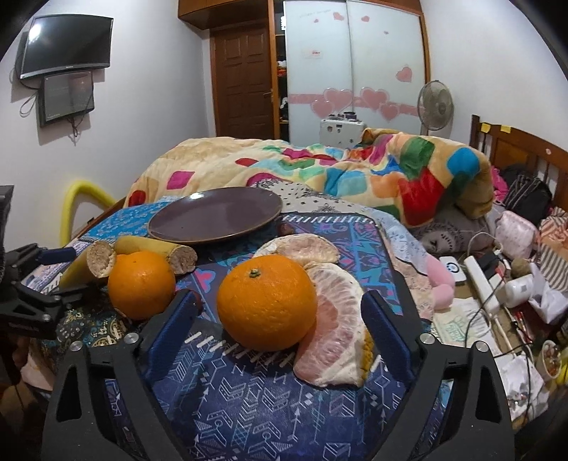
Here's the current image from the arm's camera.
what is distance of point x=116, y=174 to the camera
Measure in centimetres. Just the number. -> 123.0
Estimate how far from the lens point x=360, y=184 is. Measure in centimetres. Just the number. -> 54.8
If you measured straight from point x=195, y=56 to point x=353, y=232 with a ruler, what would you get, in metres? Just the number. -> 2.960
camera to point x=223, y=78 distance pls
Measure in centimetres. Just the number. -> 222.1
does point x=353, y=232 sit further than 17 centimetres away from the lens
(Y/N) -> Y
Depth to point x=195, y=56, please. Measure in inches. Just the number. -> 74.8
